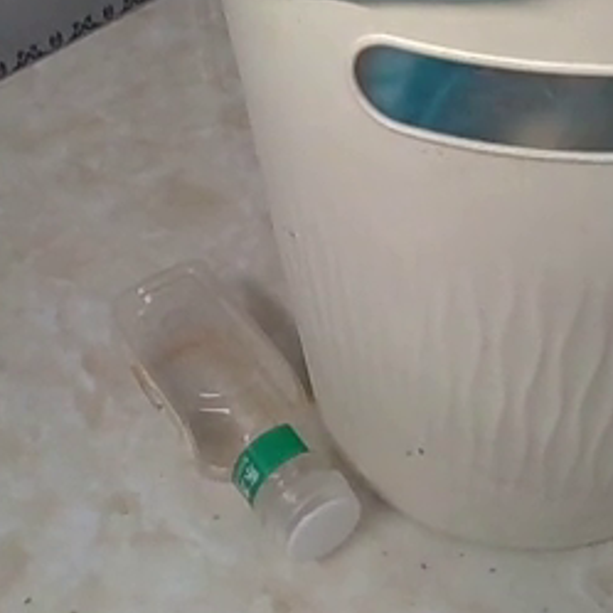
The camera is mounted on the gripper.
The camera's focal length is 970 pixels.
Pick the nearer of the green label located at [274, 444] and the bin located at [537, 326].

the bin

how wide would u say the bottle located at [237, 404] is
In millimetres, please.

around 59 millimetres

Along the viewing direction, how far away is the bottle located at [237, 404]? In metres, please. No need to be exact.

around 0.46 metres

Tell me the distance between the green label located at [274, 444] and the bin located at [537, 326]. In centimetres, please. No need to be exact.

around 16 centimetres

